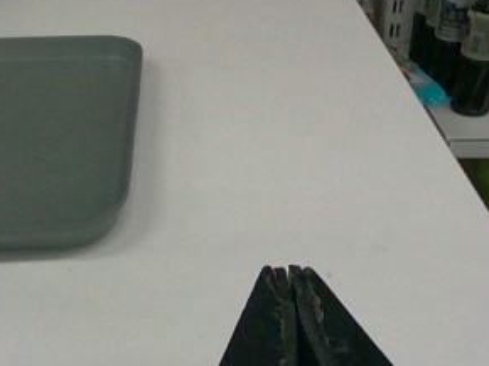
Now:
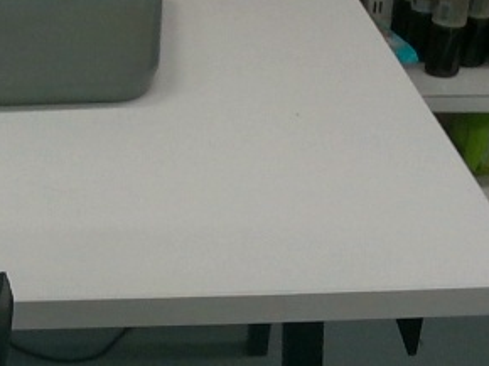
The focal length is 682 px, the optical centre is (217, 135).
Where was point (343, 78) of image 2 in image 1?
[387, 195]
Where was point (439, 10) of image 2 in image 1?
[469, 42]
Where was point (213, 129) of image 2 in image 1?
[206, 297]
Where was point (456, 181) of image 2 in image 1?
out of view
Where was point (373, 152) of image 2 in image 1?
[447, 347]
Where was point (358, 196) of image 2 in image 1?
out of view
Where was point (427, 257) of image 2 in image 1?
out of view
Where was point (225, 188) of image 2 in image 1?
out of view
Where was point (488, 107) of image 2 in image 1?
out of view
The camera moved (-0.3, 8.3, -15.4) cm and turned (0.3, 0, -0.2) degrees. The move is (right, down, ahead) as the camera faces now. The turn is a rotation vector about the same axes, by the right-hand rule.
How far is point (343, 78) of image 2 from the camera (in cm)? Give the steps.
Match in image 1: (387, 195)
Lens distortion: small
Without the rotation = (387, 195) rotated by (-0.3, 0, 0.2) degrees = (387, 199)
Disparity in y = 199 − 78 = 121 px
Pixels from centre = 199 − 135 = 64 px
Depth = (focal length × move down − pixels from centre × move ahead) / disparity = (682 × 8.3 − 64 × (-15.4)) / 121 = (5660.6 − (-985.6)) / 121 = 6646.2 / 121 = 54.9 cm
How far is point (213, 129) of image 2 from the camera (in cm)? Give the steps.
Match in image 1: (206, 297)
Lens distortion: small
Without the rotation = (206, 297) rotated by (-0.3, 0, 0.2) degrees = (205, 301)
Disparity in y = 301 − 129 = 172 px
Pixels from centre = 301 − 135 = 166 px
Depth = (focal length × move down − pixels from centre × move ahead) / disparity = (682 × 8.3 − 166 × (-15.4)) / 172 = (5660.6 − (-2556.4)) / 172 = 8217 / 172 = 47.8 cm
